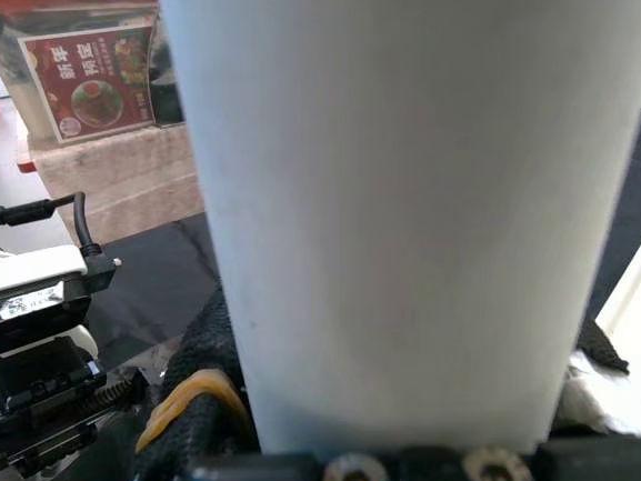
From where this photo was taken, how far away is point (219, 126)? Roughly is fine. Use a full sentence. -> The distance between the lens and point (219, 126) is 2in.
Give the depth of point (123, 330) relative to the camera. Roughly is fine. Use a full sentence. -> In camera coordinates, point (123, 330) has a depth of 14in.
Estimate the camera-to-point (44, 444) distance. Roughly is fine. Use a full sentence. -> The z-distance from the camera to point (44, 444) is 9in.
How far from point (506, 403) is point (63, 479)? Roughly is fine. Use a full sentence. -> The distance from point (63, 479) to point (506, 403) is 10in.
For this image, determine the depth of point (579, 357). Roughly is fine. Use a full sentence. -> Point (579, 357) sits 3in from the camera.
